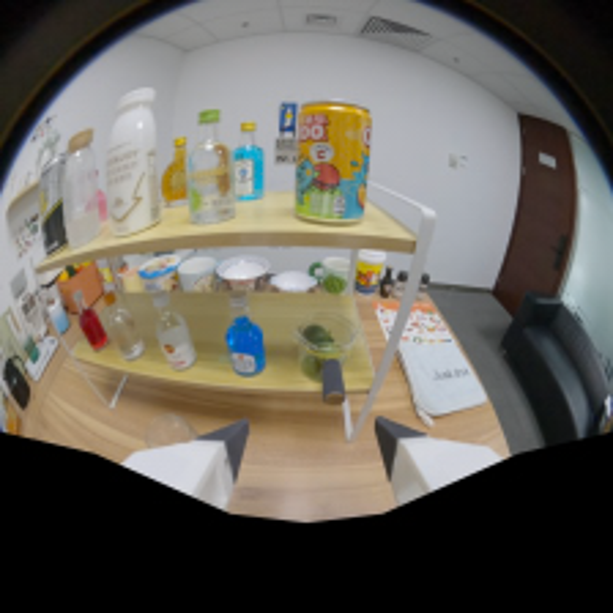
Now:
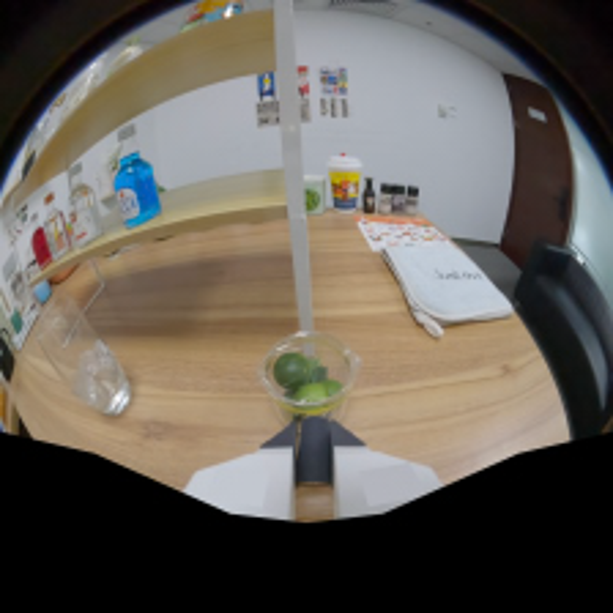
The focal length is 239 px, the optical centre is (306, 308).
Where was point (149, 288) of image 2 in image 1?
hidden
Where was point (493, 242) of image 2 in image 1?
[487, 288]
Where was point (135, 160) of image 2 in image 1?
[250, 329]
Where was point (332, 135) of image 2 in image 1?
hidden
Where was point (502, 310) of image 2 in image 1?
[477, 402]
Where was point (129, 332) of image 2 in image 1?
[197, 411]
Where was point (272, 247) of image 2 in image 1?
hidden
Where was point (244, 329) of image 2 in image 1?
[303, 420]
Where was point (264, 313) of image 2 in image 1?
[314, 406]
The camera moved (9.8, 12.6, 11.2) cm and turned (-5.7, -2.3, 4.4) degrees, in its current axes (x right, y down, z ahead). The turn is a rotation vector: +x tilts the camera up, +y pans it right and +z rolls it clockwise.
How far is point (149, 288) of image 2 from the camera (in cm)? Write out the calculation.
Same point in image 1: hidden, so can't triangulate
Depth by eye: about 37.1 cm
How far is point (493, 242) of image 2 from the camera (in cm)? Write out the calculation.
Same point in image 1: (487, 288)
Lens distortion: too large to triangulate
Depth by eye: about 205.2 cm
